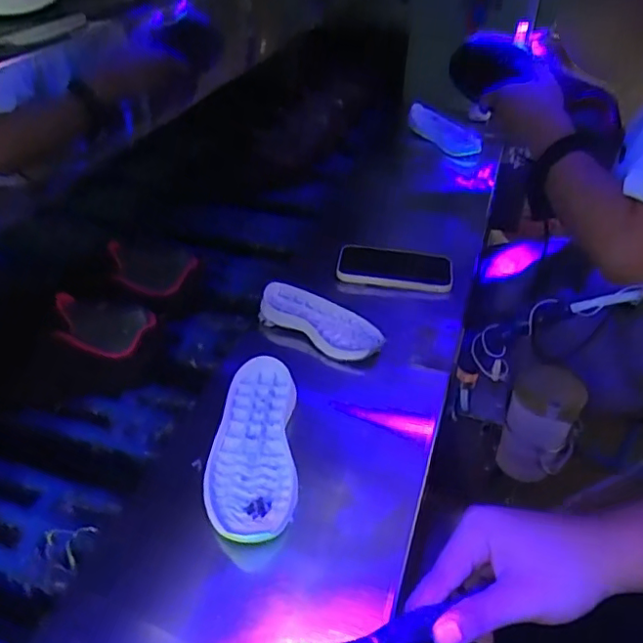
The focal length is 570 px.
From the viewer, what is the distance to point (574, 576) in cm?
34.6

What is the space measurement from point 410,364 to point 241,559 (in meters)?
0.276

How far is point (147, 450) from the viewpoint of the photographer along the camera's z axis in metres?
0.589

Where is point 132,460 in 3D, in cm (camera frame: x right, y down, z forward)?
(-19.3, 14.2, 57.7)

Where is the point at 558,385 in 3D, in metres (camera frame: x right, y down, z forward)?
(0.274, 0.074, 0.656)

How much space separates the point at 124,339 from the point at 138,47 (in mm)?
633

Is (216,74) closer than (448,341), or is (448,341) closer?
(448,341)

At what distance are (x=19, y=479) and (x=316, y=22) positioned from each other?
2.470 feet

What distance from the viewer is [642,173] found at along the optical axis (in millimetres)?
599

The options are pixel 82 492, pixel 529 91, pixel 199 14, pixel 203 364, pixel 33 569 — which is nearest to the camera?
pixel 33 569

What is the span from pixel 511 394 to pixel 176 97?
2.732 feet

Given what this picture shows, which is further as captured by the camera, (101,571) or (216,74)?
(216,74)

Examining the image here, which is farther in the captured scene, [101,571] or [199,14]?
[199,14]

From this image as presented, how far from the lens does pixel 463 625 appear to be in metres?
0.339

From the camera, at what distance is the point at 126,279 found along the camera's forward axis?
0.698 meters

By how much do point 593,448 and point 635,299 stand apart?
47.2cm

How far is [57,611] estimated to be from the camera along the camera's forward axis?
46.2cm

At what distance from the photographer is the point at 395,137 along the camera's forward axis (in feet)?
3.598

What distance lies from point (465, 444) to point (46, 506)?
449mm

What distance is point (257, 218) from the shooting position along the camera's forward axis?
0.969 metres

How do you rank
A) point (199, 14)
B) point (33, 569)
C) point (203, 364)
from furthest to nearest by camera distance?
point (199, 14)
point (203, 364)
point (33, 569)

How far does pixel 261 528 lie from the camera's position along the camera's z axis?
0.457m

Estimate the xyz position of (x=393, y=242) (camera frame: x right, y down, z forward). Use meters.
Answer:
(0.126, -0.138, 0.997)
